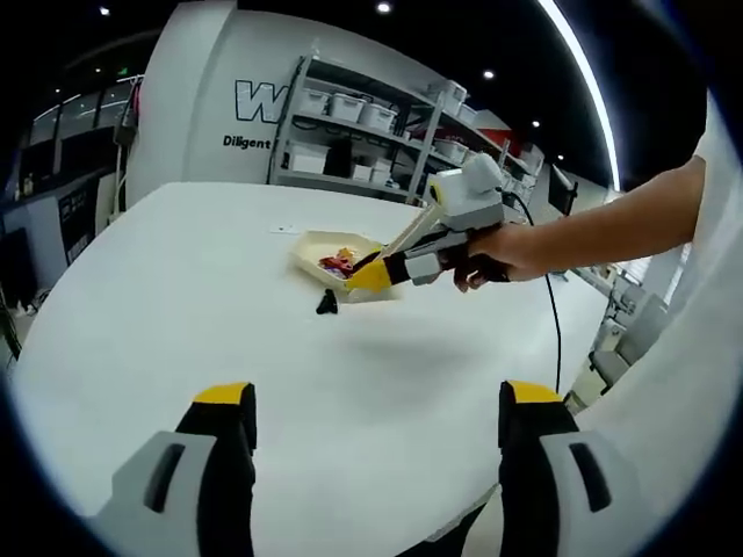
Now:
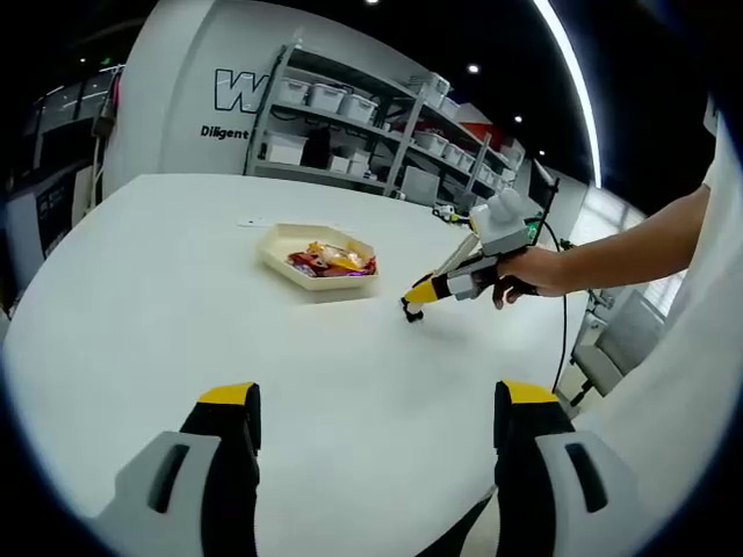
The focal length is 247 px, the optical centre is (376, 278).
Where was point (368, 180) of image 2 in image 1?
[391, 188]
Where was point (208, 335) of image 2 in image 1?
[246, 331]
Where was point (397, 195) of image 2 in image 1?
[419, 203]
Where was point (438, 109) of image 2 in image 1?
[456, 117]
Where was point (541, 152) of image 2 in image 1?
[560, 157]
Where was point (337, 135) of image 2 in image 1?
[358, 144]
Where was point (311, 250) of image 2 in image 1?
[341, 255]
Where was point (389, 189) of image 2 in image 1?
[411, 197]
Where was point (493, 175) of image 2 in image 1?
[514, 181]
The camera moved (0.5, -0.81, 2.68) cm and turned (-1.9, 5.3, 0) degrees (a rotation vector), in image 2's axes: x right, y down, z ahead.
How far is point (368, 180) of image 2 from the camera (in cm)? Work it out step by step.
Same point in image 1: (391, 188)
Lens distortion: small
Corrected for the turn = (391, 188) rotated by (1.9, -5.3, 0) degrees = (368, 179)
Shift in y = 179 - 180 = -1 px, too small to triangulate
Estimated depth ~ 245.5 cm
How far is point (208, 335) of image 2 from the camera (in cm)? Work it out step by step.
Same point in image 1: (246, 331)
Lens distortion: too large to triangulate
Estimated depth ~ 20.9 cm
